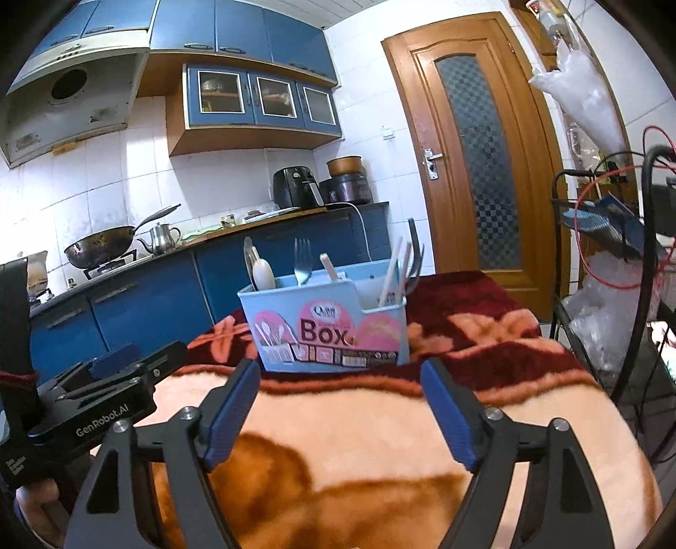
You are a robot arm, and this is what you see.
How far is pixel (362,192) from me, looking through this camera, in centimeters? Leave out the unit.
150.3
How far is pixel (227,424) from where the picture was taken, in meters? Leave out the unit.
0.076
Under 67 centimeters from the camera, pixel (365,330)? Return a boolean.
True
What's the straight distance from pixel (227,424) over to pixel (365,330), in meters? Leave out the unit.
0.204
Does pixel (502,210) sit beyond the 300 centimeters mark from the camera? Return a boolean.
False
